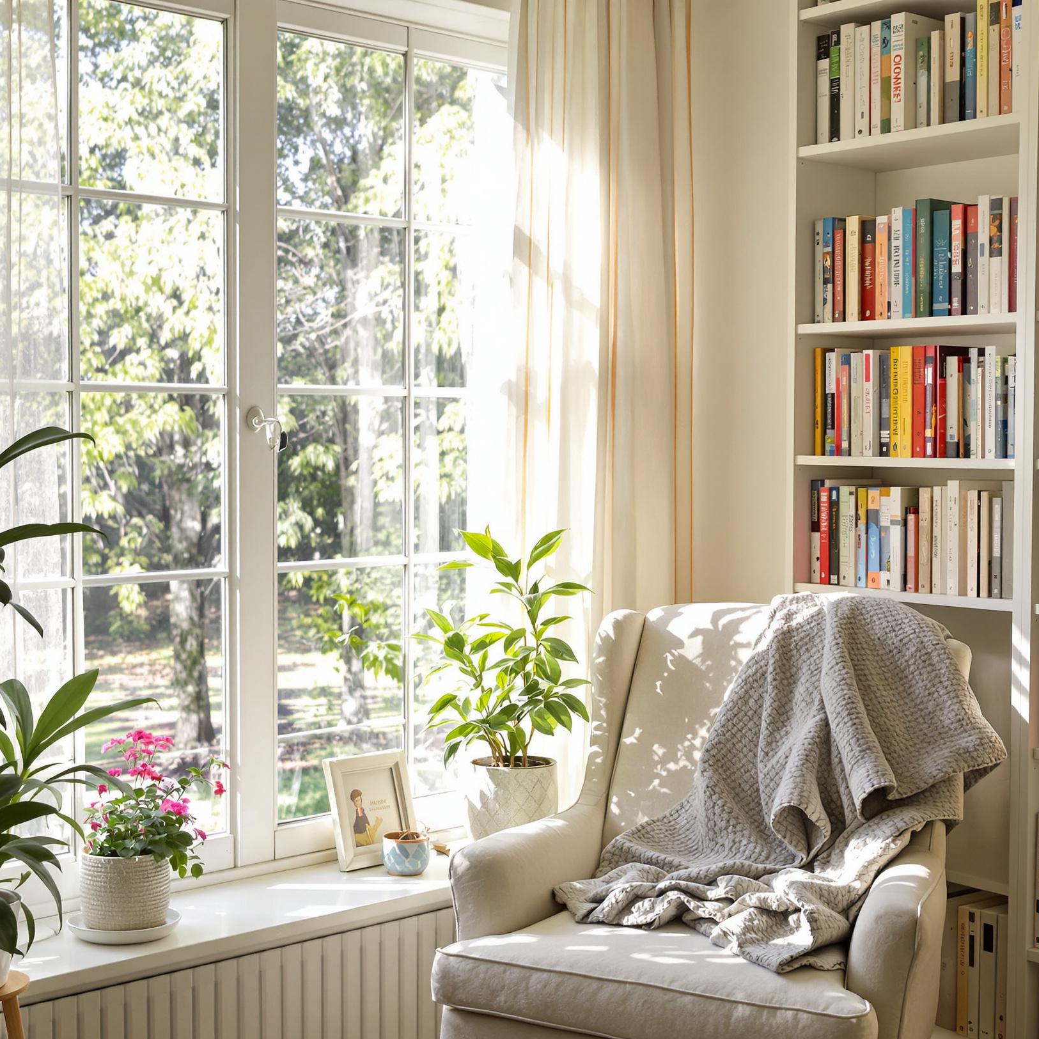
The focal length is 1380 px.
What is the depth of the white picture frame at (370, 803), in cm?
306.6
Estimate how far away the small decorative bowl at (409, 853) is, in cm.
300.0
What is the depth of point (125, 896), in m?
2.533
